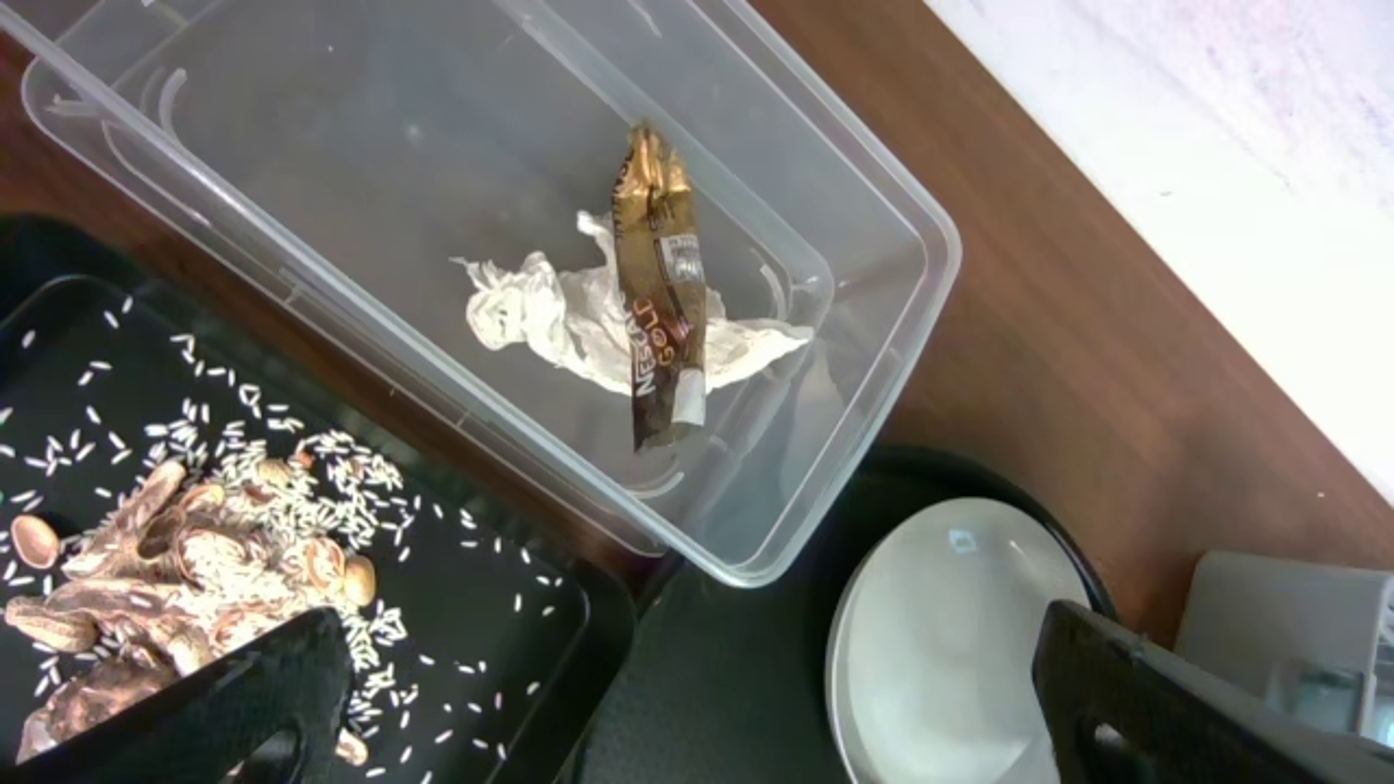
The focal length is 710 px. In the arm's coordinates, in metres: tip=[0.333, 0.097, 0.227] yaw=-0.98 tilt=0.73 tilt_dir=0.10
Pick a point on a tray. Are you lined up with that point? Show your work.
Tray: pixel (475, 591)
Going straight down, the gripper lands at: (487, 554)
Gap right in the image: about -0.003 m
Gap up in the image: about -0.016 m
Image right, in the arm's axes = (cos(yaw), sin(yaw)) = (cos(-0.98), sin(-0.98)) = (0.557, -0.830)
Image up, in the arm's axes = (-sin(yaw), cos(yaw)) = (0.830, 0.557)
Move = gap right * image right + gap up * image up = -0.003 * (0.557, -0.830) + (-0.016) * (0.830, 0.557) = (-0.015, -0.006) m
Target = tip + move = (0.333, 0.097) + (-0.015, -0.006) = (0.318, 0.091) m
Distance to move = sqrt((-0.015)^2 + (-0.006)^2) = 0.016 m
Lined up (within 0.02 m)? 0.016 < 0.02, so yes
